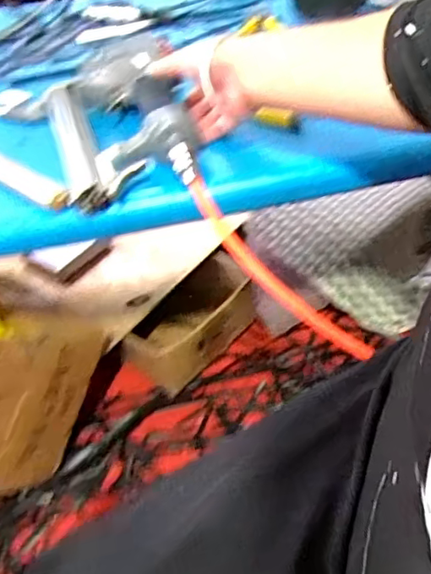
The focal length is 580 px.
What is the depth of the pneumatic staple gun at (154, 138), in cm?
60.5
